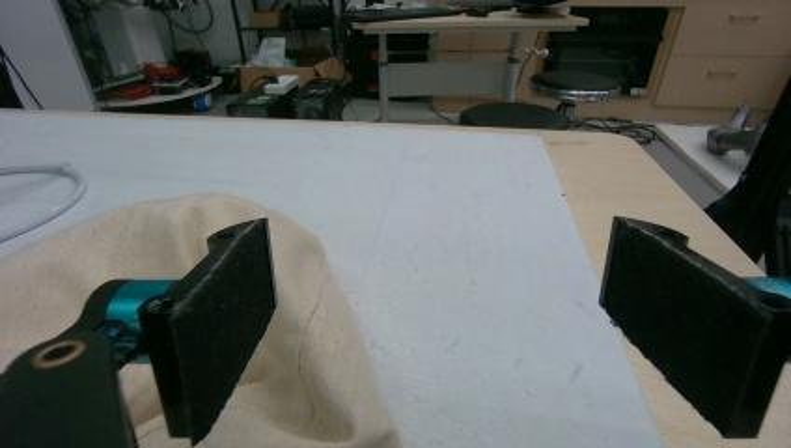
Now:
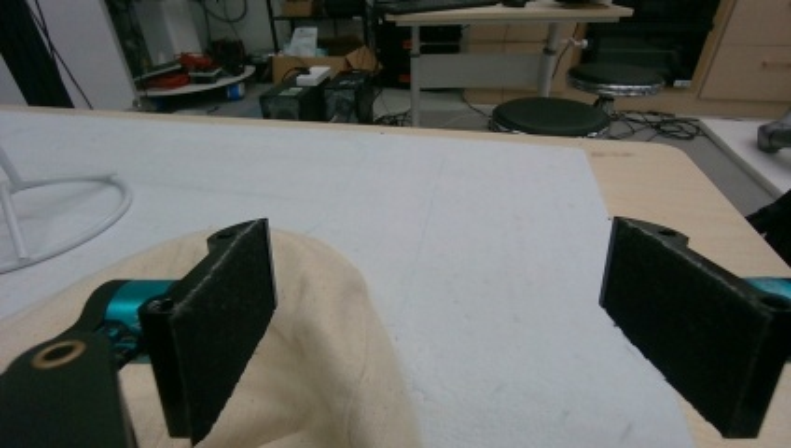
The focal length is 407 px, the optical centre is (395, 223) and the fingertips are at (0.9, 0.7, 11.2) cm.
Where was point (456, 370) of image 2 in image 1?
[414, 328]
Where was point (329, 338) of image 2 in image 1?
[286, 294]
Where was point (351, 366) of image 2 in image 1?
[305, 318]
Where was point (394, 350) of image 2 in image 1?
[354, 313]
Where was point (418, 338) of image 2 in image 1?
[378, 302]
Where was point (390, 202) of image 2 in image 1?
[353, 185]
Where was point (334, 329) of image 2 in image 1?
[288, 280]
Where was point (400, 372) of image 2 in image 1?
[359, 333]
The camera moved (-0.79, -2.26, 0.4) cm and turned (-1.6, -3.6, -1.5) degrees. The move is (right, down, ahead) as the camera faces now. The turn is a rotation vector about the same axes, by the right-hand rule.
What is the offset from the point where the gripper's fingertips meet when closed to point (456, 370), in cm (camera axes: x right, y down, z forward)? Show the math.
In image 1: (414, 328)
Lens distortion: small
With the camera's turn undone = (414, 328) rotated by (1.6, 3.6, 1.5) degrees = (437, 317)
Disparity in y = 317 - 370 = -53 px
Pixels from centre = 317 - 223 = 94 px
Depth = (focal length * move down - pixels from centre * move ahead) / disparity = (407 * (-2.26) - 94 * 0.4) / (-53) = (-919.82 - 37.6) / (-53) = -957.42 / (-53) = 18.1 cm
Right of the camera = (x - centre x) * depth / focal length = (456 - 395) * 18.1 / 407 = 2.7 cm
Down from the camera = (y - centre y) * depth / focal length = (370 - 223) * 18.1 / 407 = 6.5 cm
Offset = (right, down, depth) - fingertips = (2.7, 6.5, 18.1) - (0.9, 0.7, 11.2) = (1.8, 5.8, 6.9) cm
Would the fingertips close on that exact spot? no
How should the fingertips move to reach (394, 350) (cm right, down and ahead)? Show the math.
In image 1: (354, 313)
Lens distortion: small
With the camera's turn undone = (354, 313) rotated by (1.6, 3.6, 1.5) degrees = (378, 300)
Disparity in y = 300 - 350 = -50 px
Pixels from centre = 300 - 223 = 77 px
Depth = (focal length * move down - pixels from centre * move ahead) / disparity = (407 * (-2.26) - 77 * 0.4) / (-50) = (-919.82 - 30.8) / (-50) = -950.62 / (-50) = 19.0 cm
Right of the camera = (x - centre x) * depth / focal length = (394 - 395) * 19.0 / 407 = 0.0 cm
Down from the camera = (y - centre y) * depth / focal length = (350 - 223) * 19.0 / 407 = 5.9 cm
Offset = (right, down, depth) - fingertips = (0.0, 5.9, 19.0) - (0.9, 0.7, 11.2) = (-0.9, 5.2, 7.8) cm
Would the fingertips close on that exact spot? no
